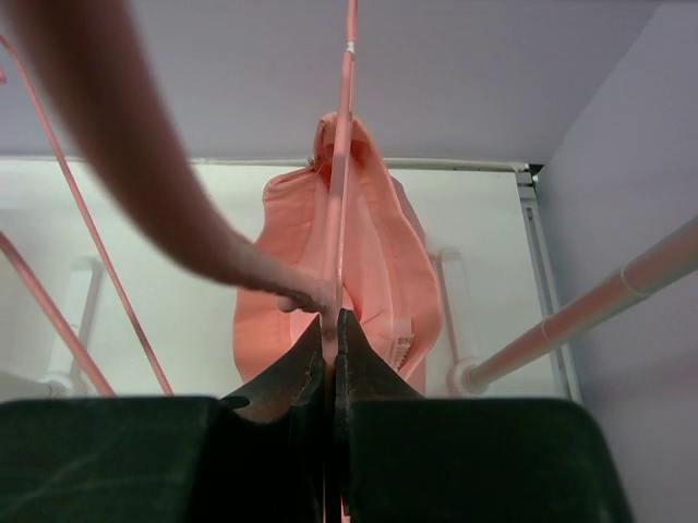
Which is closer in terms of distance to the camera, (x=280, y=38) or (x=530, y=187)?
(x=280, y=38)

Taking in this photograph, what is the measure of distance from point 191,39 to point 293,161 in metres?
0.24

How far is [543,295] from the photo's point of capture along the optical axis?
0.63 meters

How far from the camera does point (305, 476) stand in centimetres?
6.2

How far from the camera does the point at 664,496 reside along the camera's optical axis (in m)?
0.45

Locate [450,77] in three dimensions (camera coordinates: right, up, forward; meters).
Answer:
(0.130, 0.242, 0.555)

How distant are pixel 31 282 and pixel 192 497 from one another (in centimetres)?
69.5

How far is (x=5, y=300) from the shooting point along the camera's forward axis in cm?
57.6

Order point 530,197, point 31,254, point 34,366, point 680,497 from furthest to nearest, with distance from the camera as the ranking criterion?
point 530,197 → point 31,254 → point 34,366 → point 680,497

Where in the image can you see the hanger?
(347, 109)

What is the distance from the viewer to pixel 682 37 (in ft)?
1.42

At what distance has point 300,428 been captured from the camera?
58 millimetres

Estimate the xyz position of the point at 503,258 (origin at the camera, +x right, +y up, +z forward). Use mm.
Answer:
(226, 9, 639)

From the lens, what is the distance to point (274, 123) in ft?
2.07

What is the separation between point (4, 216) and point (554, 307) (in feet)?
2.70

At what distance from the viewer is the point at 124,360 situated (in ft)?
1.81

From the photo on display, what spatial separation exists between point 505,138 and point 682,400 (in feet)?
1.37

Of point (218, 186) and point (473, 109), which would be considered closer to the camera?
point (473, 109)
